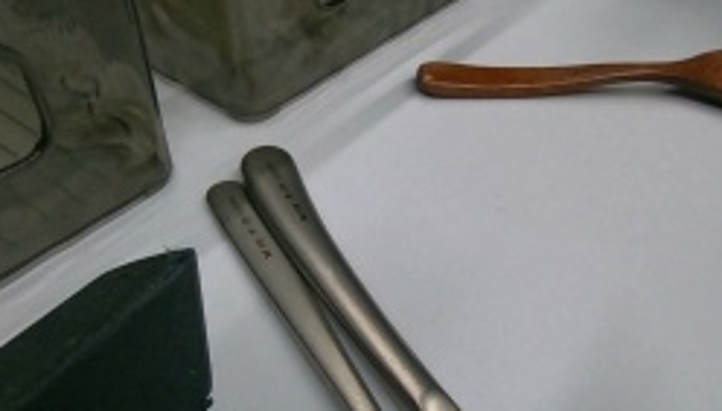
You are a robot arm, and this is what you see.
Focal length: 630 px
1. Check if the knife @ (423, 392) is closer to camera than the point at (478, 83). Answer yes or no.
yes
